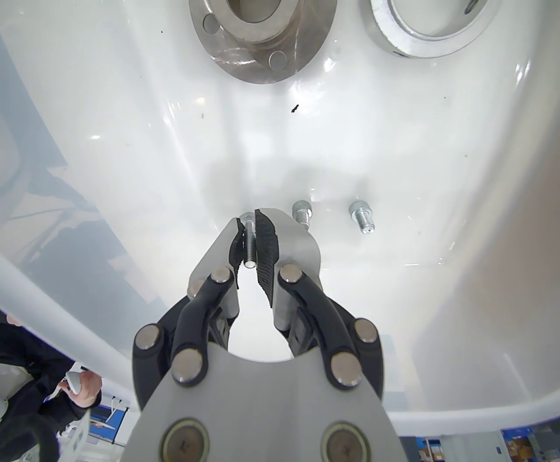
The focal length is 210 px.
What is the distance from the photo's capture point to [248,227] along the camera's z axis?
12.5cm

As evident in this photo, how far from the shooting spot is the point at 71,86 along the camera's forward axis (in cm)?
10.7

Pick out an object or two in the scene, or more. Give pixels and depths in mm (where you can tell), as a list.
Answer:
- clamped bolt [249,247]: 121 mm
- flange [262,49]: 80 mm
- ring [433,35]

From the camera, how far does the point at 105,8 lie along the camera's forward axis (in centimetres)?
8.4

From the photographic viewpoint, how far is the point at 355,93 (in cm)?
9.4

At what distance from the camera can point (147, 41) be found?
0.091 metres

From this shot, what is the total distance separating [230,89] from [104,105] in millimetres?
72

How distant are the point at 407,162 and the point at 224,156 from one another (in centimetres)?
10.2

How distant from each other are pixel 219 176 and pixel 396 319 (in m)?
0.214

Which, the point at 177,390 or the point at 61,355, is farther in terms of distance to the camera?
the point at 61,355

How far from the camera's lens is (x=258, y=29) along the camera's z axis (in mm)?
66

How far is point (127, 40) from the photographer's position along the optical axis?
0.091m

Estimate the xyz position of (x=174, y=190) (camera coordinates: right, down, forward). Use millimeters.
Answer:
(-63, -22, 141)

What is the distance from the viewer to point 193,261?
0.186 meters

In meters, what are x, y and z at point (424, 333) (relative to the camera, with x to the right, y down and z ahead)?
(0.167, 0.117, 0.211)

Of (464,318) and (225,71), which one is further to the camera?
(464,318)
